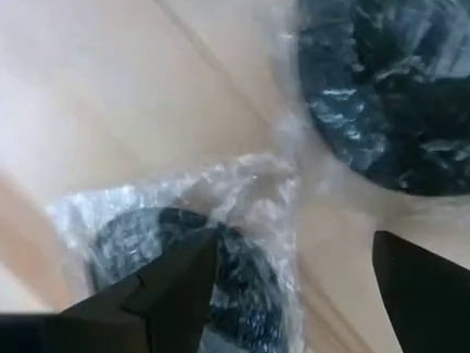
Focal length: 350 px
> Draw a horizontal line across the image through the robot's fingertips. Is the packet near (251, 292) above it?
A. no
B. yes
A.
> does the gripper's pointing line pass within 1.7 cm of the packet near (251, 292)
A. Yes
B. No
B.
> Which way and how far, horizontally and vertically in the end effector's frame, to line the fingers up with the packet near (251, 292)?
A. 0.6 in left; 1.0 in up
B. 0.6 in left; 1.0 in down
B.
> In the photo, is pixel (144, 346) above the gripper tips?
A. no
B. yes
A.
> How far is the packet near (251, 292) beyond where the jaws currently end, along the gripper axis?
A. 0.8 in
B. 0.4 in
B.
